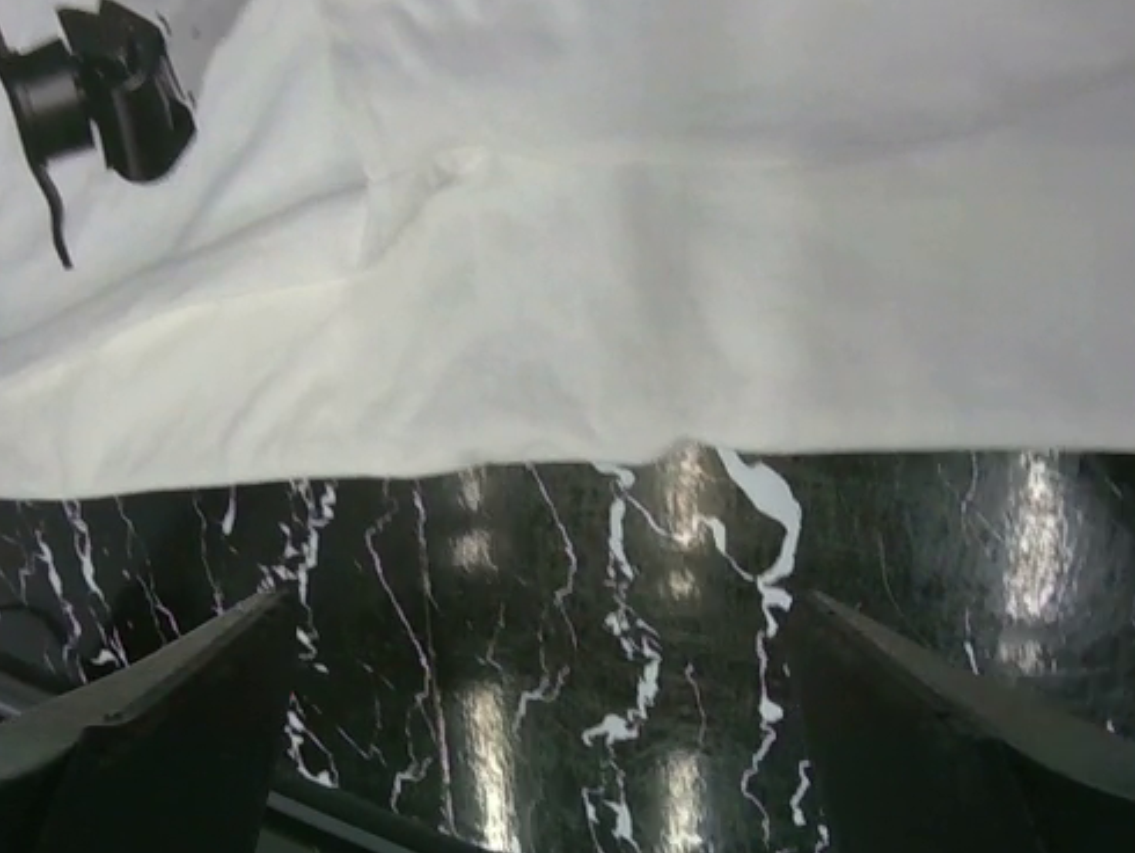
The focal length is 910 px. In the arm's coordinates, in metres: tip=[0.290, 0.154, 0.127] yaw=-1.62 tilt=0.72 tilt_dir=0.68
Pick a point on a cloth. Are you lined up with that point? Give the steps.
Cloth: at (522, 191)
Spot straight below the gripper: (760, 433)
Offset right in the picture ≈ -0.068 m
Offset up in the picture ≈ 0.061 m
Picture right, in the arm's axes = (cos(yaw), sin(yaw)) = (cos(-1.62), sin(-1.62)) = (-0.049, -0.999)
Picture up, in the arm's axes = (-sin(yaw), cos(yaw)) = (0.999, -0.049)
Move = offset right × picture right + offset up × picture up = -0.068 × (-0.049, -0.999) + 0.061 × (0.999, -0.049) = (0.064, 0.065) m
Goal = tip + move = (0.290, 0.154) + (0.064, 0.065) = (0.354, 0.219) m
Distance to move = √(0.064² + 0.065²) = 0.091 m
Lined up (within 0.02 m)? 0.091 ≥ 0.02, so no
